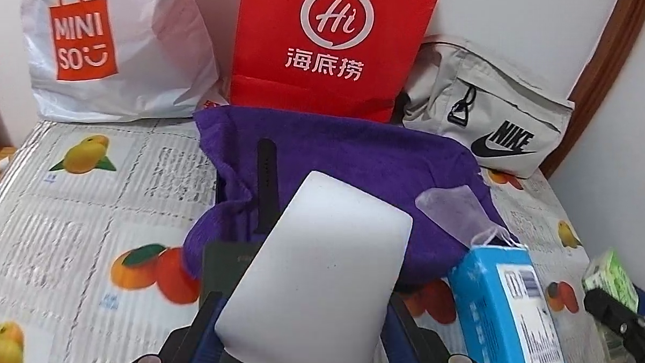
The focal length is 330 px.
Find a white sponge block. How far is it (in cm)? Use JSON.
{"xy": [304, 316], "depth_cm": 9.8}
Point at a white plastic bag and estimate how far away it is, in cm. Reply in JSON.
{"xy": [114, 27], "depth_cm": 24.0}
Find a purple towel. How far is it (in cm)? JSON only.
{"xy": [394, 163], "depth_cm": 42.2}
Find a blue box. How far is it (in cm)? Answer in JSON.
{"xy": [504, 316], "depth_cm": 23.9}
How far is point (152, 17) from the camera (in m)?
0.245
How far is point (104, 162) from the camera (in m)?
0.316
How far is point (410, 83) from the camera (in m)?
0.440
